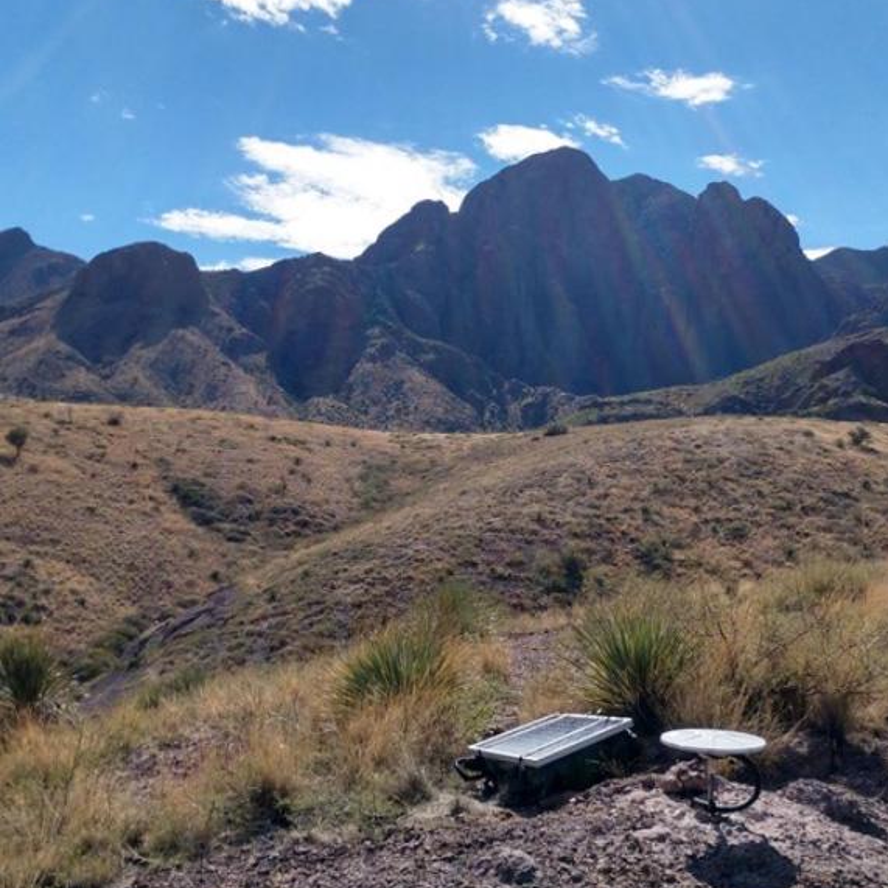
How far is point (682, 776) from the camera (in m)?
6.391
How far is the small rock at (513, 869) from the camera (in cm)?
539.1
